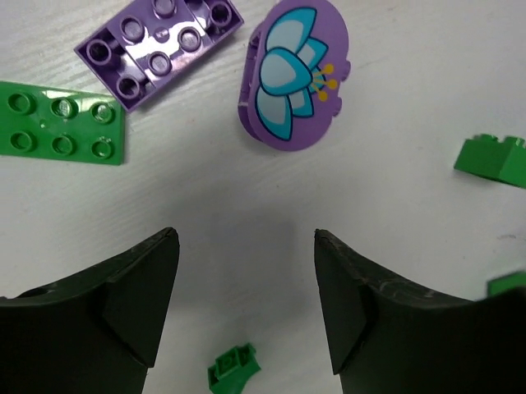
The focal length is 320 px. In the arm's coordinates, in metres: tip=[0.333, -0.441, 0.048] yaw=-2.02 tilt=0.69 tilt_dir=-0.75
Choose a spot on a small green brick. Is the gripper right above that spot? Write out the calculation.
Small green brick: pixel (232, 365)
Going straight down, the gripper lands at: (234, 217)
Offset right in the picture ≈ -0.004 m
Offset up in the picture ≈ -0.092 m
Picture right, in the arm's axes = (cos(yaw), sin(yaw)) = (cos(-2.02), sin(-2.02)) = (-0.434, -0.901)
Picture up, in the arm's axes = (-sin(yaw), cos(yaw)) = (0.901, -0.434)
Move = offset right × picture right + offset up × picture up = -0.004 × (-0.434, -0.901) + (-0.092) × (0.901, -0.434) = (-0.081, 0.044) m
Goal = tip + move = (0.333, -0.441) + (-0.081, 0.044) = (0.252, -0.397) m
Length of the move = √((-0.081)² + 0.044²) = 0.092 m
Lined up (within 0.02 m)? 0.092 ≥ 0.02, so no
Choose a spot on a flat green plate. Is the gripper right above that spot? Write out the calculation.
Flat green plate: pixel (62, 127)
Going straight down, the gripper lands at: (234, 217)
Offset right in the picture ≈ -0.077 m
Offset up in the picture ≈ 0.049 m
Picture right, in the arm's axes = (cos(yaw), sin(yaw)) = (cos(-2.02), sin(-2.02)) = (-0.434, -0.901)
Picture up, in the arm's axes = (-sin(yaw), cos(yaw)) = (0.901, -0.434)
Move = offset right × picture right + offset up × picture up = -0.077 × (-0.434, -0.901) + 0.049 × (0.901, -0.434) = (0.078, 0.048) m
Goal = tip + move = (0.333, -0.441) + (0.078, 0.048) = (0.411, -0.393) m
Length of the move = √(0.078² + 0.048²) = 0.092 m
Lined up (within 0.02 m)? 0.092 ≥ 0.02, so no
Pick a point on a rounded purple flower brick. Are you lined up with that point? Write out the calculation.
Rounded purple flower brick: pixel (294, 74)
Going straight down, the gripper lands at: (234, 217)
Offset right in the picture ≈ 0.022 m
Offset up in the picture ≈ 0.070 m
Picture right, in the arm's axes = (cos(yaw), sin(yaw)) = (cos(-2.02), sin(-2.02)) = (-0.434, -0.901)
Picture up, in the arm's axes = (-sin(yaw), cos(yaw)) = (0.901, -0.434)
Move = offset right × picture right + offset up × picture up = 0.022 × (-0.434, -0.901) + 0.070 × (0.901, -0.434) = (0.054, -0.050) m
Goal = tip + move = (0.333, -0.441) + (0.054, -0.050) = (0.387, -0.491) m
Length of the move = √(0.054² + (-0.050)²) = 0.074 m
Lined up (within 0.02 m)? 0.074 ≥ 0.02, so no
